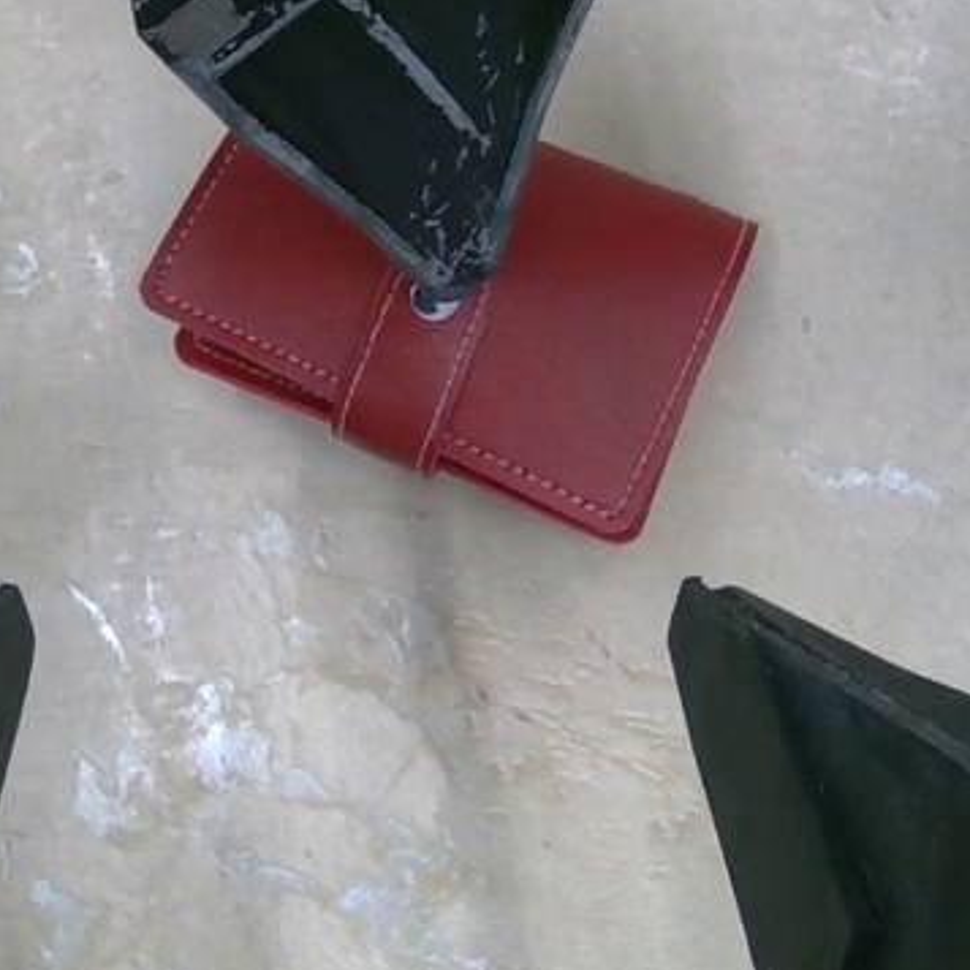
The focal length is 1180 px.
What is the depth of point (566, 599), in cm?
24.9
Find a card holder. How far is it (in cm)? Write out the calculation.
Pixel: (517, 392)
Opposite edges: (193, 193), (691, 389)
Apparent span = √((691 - 193)² + (389 - 193)²) = 535 px
Real span ≈ 10.4 cm
Distance from the camera = focal length · real span / apparent span = 1180 · 10.4 / 535 = 22.9 cm
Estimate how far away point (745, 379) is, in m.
0.250
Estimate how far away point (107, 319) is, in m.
0.274
